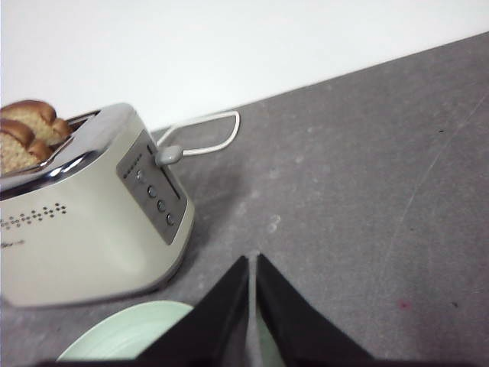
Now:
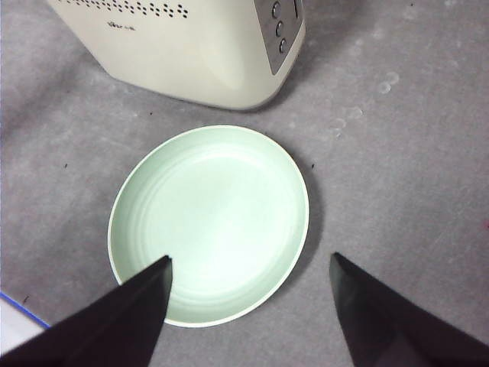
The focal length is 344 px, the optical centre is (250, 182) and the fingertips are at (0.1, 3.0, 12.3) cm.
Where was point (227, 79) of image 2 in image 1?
[127, 264]
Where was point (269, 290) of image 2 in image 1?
out of view
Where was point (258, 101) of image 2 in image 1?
[161, 273]
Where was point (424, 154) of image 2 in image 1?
[322, 266]
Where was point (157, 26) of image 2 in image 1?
[43, 231]
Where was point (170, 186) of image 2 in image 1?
out of view
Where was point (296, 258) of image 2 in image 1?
out of view
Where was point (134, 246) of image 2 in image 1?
out of view
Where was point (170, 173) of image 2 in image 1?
out of view
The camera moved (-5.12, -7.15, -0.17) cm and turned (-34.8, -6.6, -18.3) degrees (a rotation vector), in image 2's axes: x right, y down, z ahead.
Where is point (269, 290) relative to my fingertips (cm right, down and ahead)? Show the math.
Same point in image 1: out of view, so can't triangulate
Depth ≈ 28.5 cm
Right of the camera = (x - centre x) · depth / focal length = (269 - 250) · 28.5 / 344 = 1.6 cm
Down from the camera = (y - centre y) · depth / focal length = (290 - 182) · 28.5 / 344 = 8.9 cm
From the fingertips = (right, down, depth) - fingertips = (1.6, 8.9, 28.5) - (0.1, 3.0, 12.3) = (1.5, 5.9, 16.2) cm
If I closed now, would that point be between the fingertips? no
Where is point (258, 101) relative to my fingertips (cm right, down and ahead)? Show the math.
Same point in image 1: (161, 273)
Lens distortion: small
Corrected for the turn = (161, 273) rotated by (34.8, 6.6, 18.3) degrees = (210, 33)
Disparity in y = 33 - 101 = -68 px
Pixels from centre = 33 - 182 = -149 px
Depth = (focal length · move down - pixels from centre · move ahead) / disparity = (344 · (-7.15) - (-149) · (-0.17)) / (-68) = (-2459.6 - 25.33) / (-68) = -2484.93 / (-68) = 36.5 cm
Right of the camera = (x - centre x) · depth / focal length = (258 - 250) · 36.5 / 344 = 0.8 cm
Down from the camera = (y - centre y) · depth / focal length = (101 - 182) · 36.5 / 344 = -8.6 cm
From the fingertips = (right, down, depth) - fingertips = (0.8, -8.6, 36.5) - (0.1, 3.0, 12.3) = (0.7, -11.6, 24.2) cm
If I closed now, would that point be between the fingertips? no
